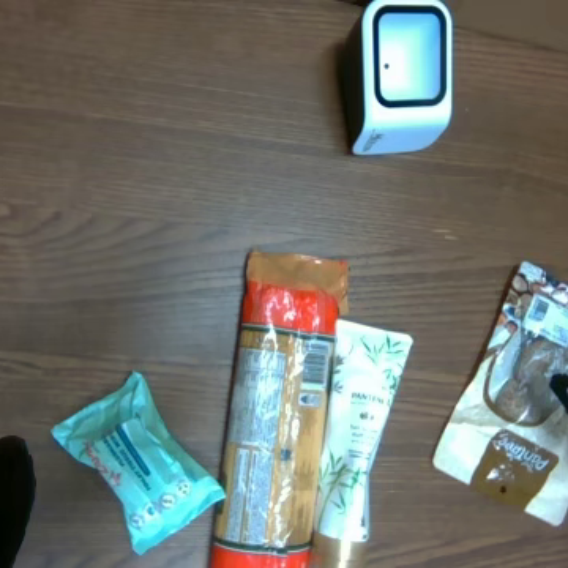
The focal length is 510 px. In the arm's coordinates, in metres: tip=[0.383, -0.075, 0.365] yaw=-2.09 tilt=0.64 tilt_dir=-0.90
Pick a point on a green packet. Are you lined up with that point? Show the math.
Green packet: pixel (115, 439)
Where the gripper would land if lowered vertically: (179, 375)
Error right in the picture ≈ -0.050 m
Error up in the picture ≈ -0.048 m
Picture right, in the arm's axes = (cos(yaw), sin(yaw)) = (cos(-2.09), sin(-2.09)) = (-0.496, -0.868)
Picture up, in the arm's axes = (-sin(yaw), cos(yaw)) = (0.868, -0.496)
Move = error right × picture right + error up × picture up = -0.050 × (-0.496, -0.868) + (-0.048) × (0.868, -0.496) = (-0.017, 0.067) m
Goal = tip + move = (0.383, -0.075) + (-0.017, 0.067) = (0.366, -0.008) m
Length of the move = √((-0.017)² + 0.067²) = 0.069 m
Lined up (within 0.02 m)? 0.069 ≥ 0.02, so no
